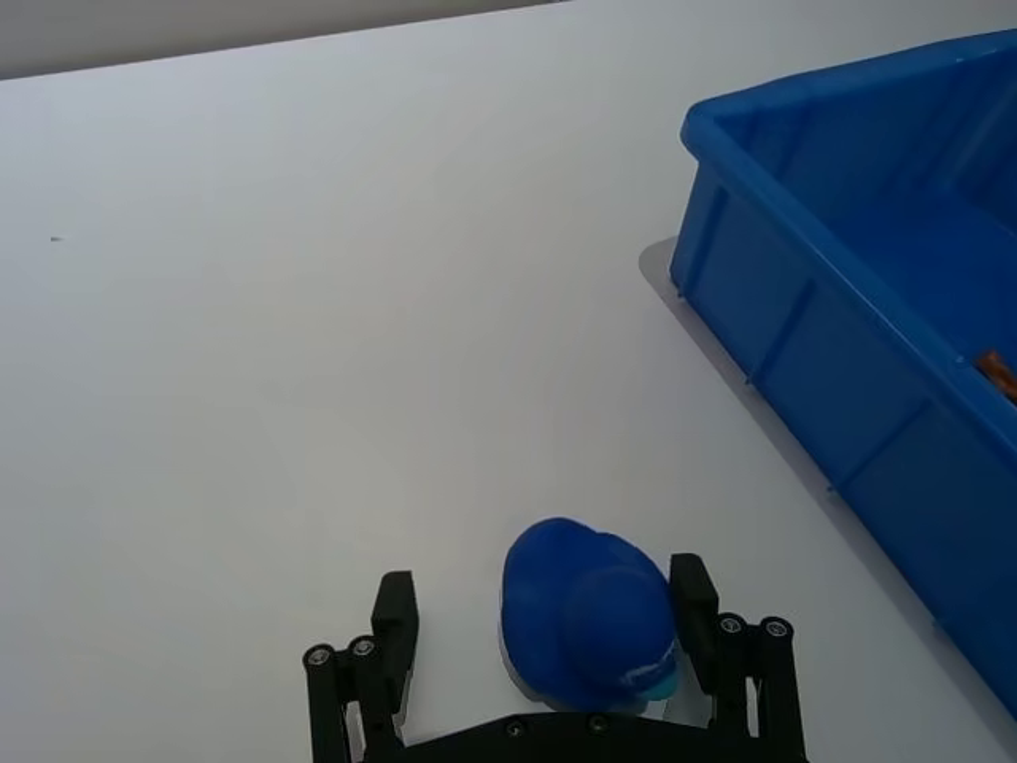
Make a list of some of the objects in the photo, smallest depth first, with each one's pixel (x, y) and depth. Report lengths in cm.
blue rubber duck: [587, 620]; 14.3 cm
blue plastic bin: [847, 236]; 26.6 cm

